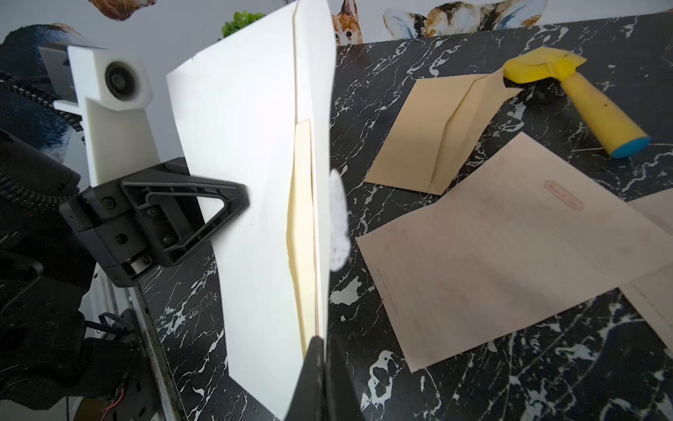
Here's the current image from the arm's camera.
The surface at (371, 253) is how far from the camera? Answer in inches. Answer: 10.9
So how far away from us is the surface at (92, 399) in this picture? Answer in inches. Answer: 12.1
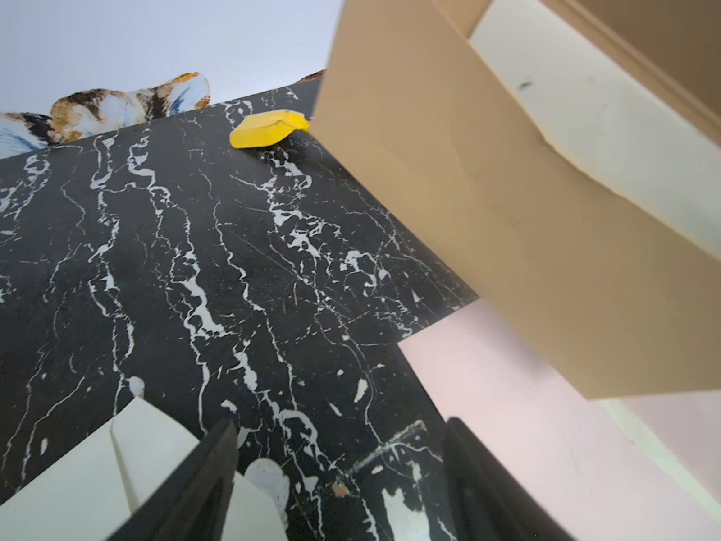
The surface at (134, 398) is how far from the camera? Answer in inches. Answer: 7.3
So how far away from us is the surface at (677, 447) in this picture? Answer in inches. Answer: 7.8
